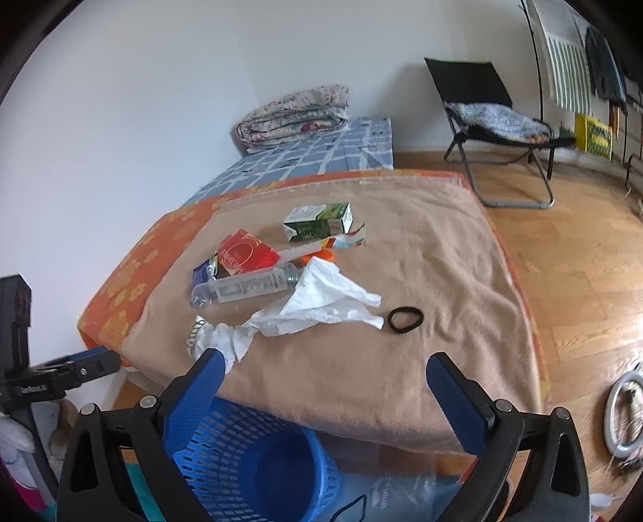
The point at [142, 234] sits 854 mm from the camera.
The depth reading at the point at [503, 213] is 885 mm.
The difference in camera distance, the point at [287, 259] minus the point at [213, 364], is 280 mm.
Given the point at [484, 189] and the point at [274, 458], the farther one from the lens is the point at [484, 189].
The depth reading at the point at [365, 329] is 291 mm.
